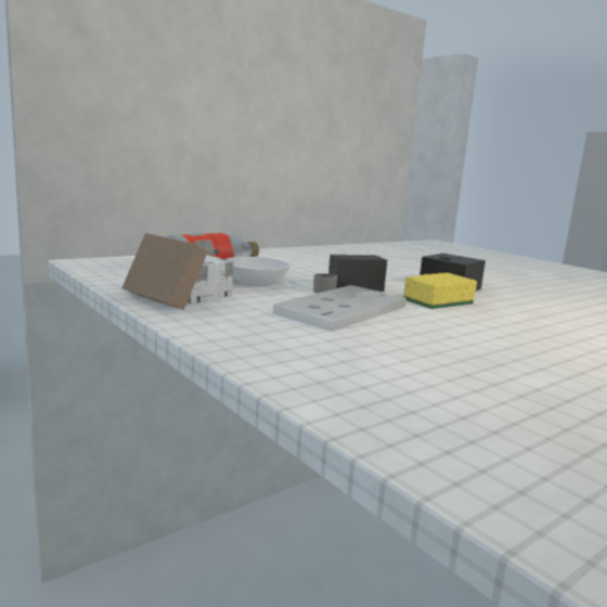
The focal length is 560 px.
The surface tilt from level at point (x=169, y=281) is 62 deg.
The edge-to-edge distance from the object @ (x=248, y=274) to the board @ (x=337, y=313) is 0.09 m.
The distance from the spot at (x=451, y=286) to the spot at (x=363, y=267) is 0.14 m.
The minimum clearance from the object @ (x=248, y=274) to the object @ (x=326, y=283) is 0.04 m.
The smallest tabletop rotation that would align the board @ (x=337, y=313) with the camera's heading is 38 deg.
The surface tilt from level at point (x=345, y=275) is 90 deg.
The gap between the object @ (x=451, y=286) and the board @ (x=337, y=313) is 0.03 m.
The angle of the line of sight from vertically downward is 75 deg.
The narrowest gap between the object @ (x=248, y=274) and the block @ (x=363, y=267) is 0.06 m.
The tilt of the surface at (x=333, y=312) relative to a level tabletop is 0 deg.
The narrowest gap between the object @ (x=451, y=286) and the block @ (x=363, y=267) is 0.05 m.
